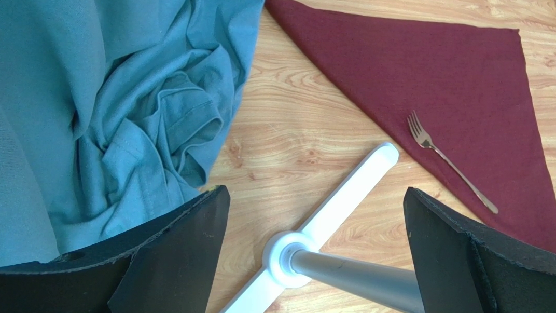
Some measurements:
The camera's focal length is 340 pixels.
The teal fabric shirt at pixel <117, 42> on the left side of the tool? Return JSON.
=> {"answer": true}
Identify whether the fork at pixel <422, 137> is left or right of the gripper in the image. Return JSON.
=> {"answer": "right"}
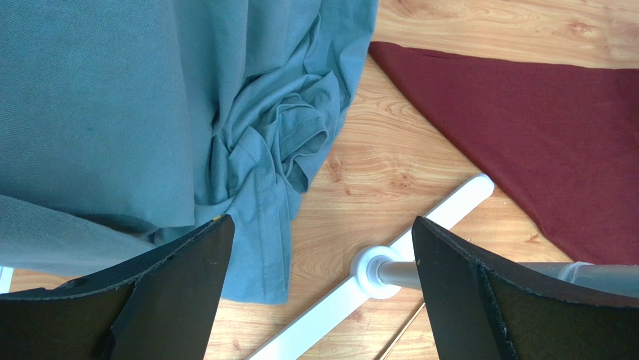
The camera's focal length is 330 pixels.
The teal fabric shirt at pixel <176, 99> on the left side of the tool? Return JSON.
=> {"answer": true}
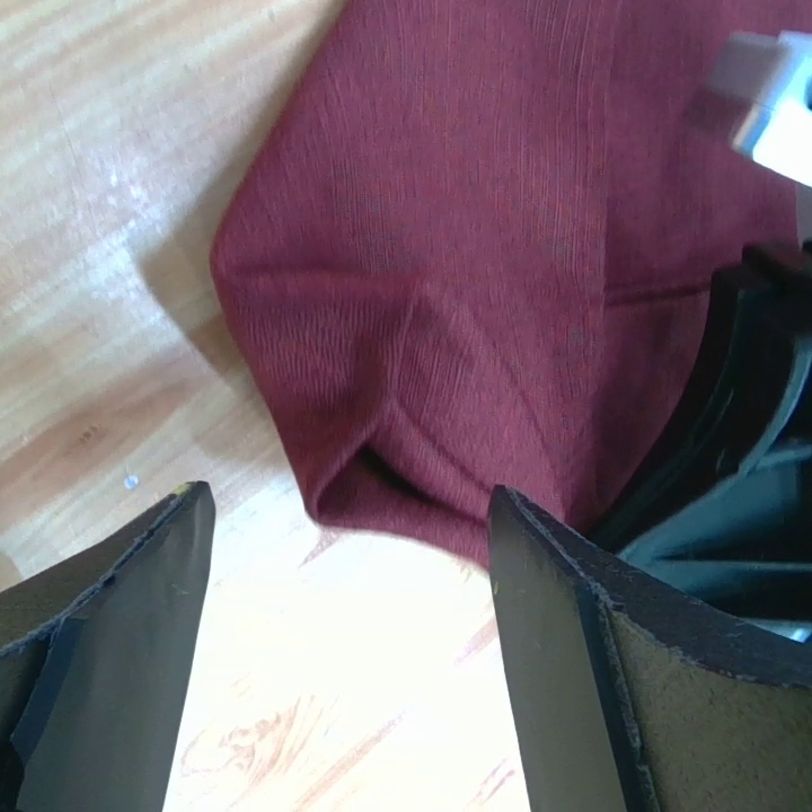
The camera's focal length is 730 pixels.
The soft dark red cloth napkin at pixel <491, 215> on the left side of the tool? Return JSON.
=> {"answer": false}
